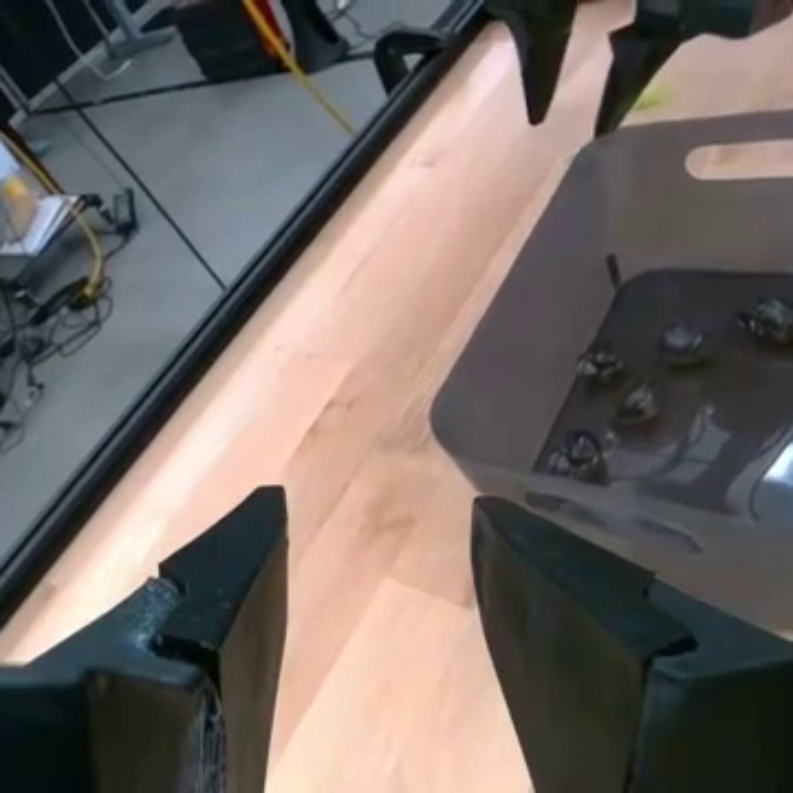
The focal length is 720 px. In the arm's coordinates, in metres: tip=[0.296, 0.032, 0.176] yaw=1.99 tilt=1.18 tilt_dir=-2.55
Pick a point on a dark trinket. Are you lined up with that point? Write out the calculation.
Dark trinket: at (774, 322)
Where the gripper would land if lowered vertically: below the image
Offset right in the image ≈ 0.141 m
Offset up in the image ≈ 0.180 m
Image right, in the arm's axes = (cos(yaw), sin(yaw)) = (cos(1.99), sin(1.99)) = (-0.407, 0.913)
Image up, in the arm's axes = (-sin(yaw), cos(yaw)) = (-0.913, -0.407)
Move = offset right × image right + offset up × image up = 0.141 × (-0.407, 0.913) + 0.180 × (-0.913, -0.407) = (-0.222, 0.055) m
New position = tip + move = (0.296, 0.032) + (-0.222, 0.055) = (0.074, 0.087) m
Length of the move = √((-0.222)² + 0.055²) = 0.229 m
Lined up (within 0.02 m)? 0.229 ≥ 0.02, so no
